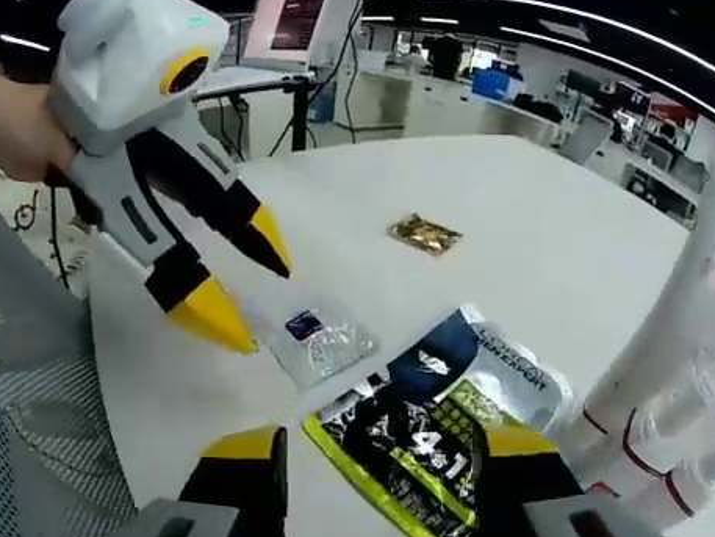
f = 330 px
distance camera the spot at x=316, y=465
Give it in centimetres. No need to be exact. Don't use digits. Fifteen centimetres.
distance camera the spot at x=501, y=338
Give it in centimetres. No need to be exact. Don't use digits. Twenty-three centimetres.
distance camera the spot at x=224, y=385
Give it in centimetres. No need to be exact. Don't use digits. Nineteen centimetres.
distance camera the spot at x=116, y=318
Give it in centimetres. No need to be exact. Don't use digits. Twenty-two centimetres.
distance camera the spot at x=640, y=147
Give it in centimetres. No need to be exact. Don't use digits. Two hundred sixty-six centimetres.
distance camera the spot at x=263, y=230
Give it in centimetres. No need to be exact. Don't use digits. Twenty centimetres.
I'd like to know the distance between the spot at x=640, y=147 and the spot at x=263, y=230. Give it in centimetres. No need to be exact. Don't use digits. Four hundred forty-three centimetres.
